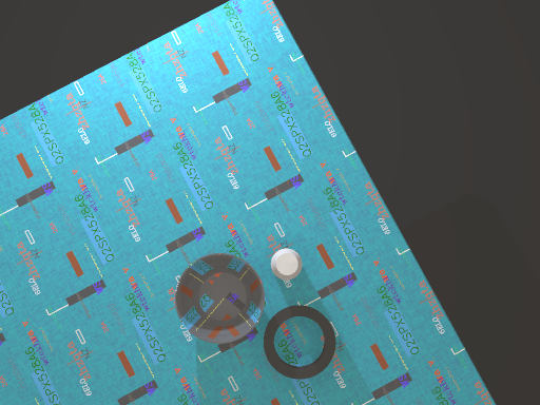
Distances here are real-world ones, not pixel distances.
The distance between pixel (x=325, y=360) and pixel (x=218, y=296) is 7.2 inches.
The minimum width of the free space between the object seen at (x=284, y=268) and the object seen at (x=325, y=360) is 1.6 inches.
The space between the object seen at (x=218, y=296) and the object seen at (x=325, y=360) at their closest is 1.0 inches.
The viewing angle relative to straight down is 5°.
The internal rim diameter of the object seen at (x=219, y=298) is 4.9 inches.
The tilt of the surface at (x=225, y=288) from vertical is 90°.
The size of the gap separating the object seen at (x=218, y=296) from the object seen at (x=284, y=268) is 0.8 inches.
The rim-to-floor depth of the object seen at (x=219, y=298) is 2.5 inches.
